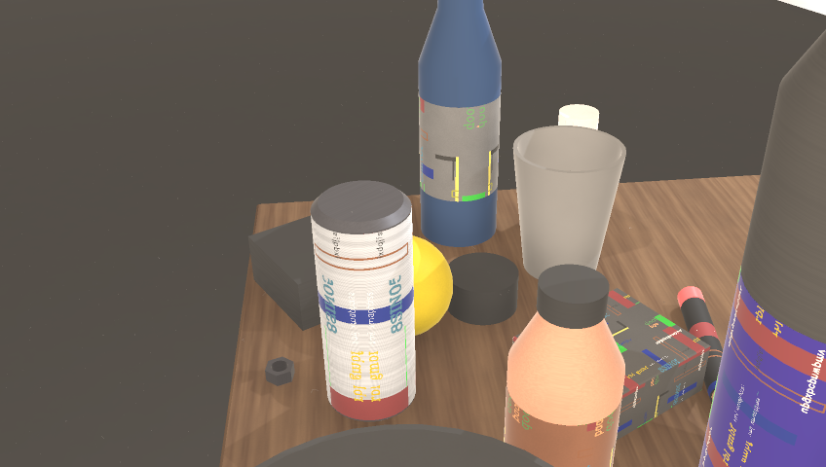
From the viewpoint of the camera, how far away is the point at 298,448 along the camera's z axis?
34.7 cm

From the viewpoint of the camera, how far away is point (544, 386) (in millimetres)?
367

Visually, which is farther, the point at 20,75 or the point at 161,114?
the point at 20,75

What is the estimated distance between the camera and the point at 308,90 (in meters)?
3.21

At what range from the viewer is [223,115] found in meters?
3.02

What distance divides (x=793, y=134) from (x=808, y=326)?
0.07 metres

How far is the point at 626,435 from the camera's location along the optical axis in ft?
1.58

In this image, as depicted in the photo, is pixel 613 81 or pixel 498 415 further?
pixel 613 81

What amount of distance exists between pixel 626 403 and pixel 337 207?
19.0 centimetres

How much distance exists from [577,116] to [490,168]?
77 mm

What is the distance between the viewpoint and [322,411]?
1.653ft

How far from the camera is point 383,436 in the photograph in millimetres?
357

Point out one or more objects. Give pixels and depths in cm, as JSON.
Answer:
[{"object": "nut", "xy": [280, 371], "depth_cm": 53.5}, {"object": "cup", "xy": [563, 197], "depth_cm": 56.6}]

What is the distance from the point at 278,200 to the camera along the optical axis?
2.47 metres

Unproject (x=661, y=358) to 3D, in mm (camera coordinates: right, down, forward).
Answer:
(141, 71, 485)

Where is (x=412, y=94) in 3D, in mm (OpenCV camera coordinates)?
(-2, -512, 3156)

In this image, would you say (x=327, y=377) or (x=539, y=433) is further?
(x=327, y=377)

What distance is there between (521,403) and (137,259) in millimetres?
1985
